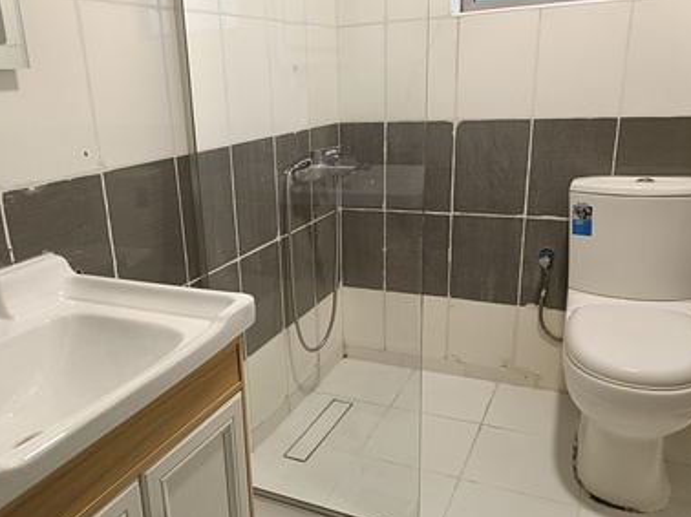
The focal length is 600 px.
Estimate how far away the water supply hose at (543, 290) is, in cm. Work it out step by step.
Opposite edges: (544, 248), (552, 342)
Real span ≈ 32.7 cm
Apparent span = √((552 − 544)² + (342 − 248)²) = 94 px
Depth = focal length × real span ÷ apparent span = 600 × 32.7 ÷ 94 = 208.7 cm
